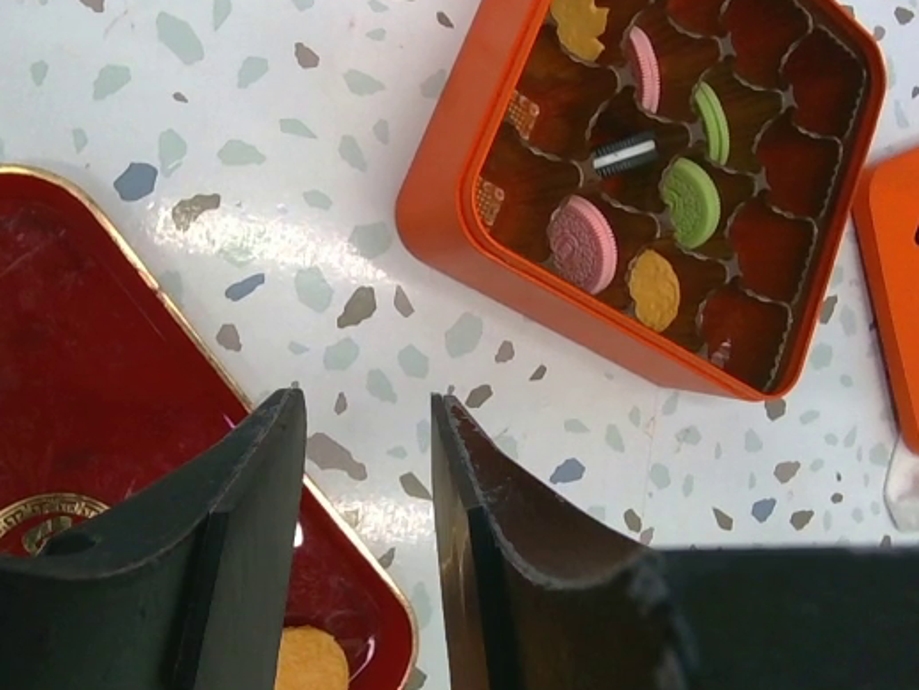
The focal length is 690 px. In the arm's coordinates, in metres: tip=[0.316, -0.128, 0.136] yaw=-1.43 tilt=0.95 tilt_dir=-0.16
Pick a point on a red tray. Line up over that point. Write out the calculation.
Red tray: at (13, 368)
Going straight down, the gripper lands at: (252, 371)
Offset right in the image: about -0.080 m
Offset up in the image: about 0.003 m
Image right, in the arm's axes = (cos(yaw), sin(yaw)) = (cos(-1.43), sin(-1.43)) = (0.140, -0.990)
Image up, in the arm's axes = (-sin(yaw), cos(yaw)) = (0.990, 0.140)
Move = offset right * image right + offset up * image up = -0.080 * (0.140, -0.990) + 0.003 * (0.990, 0.140) = (-0.008, 0.080) m
Target = tip + move = (0.316, -0.128) + (-0.008, 0.080) = (0.308, -0.048) m
Length of the move = sqrt((-0.008)^2 + 0.080^2) = 0.080 m
Lined up to begin with (within 0.02 m)? 0.080 >= 0.02, so no
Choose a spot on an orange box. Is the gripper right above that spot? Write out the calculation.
Orange box: at (738, 22)
Going straight down, the gripper lands at: (252, 371)
Offset right in the image: about 0.206 m
Offset up in the image: about 0.156 m
Image right, in the arm's axes = (cos(yaw), sin(yaw)) = (cos(-1.43), sin(-1.43)) = (0.140, -0.990)
Image up, in the arm's axes = (-sin(yaw), cos(yaw)) = (0.990, 0.140)
Move = offset right * image right + offset up * image up = 0.206 * (0.140, -0.990) + 0.156 * (0.990, 0.140) = (0.183, -0.182) m
Target = tip + move = (0.316, -0.128) + (0.183, -0.182) = (0.499, -0.310) m
Length of the move = sqrt(0.183^2 + (-0.182)^2) = 0.258 m
Lined up (within 0.02 m)? 0.258 >= 0.02, so no
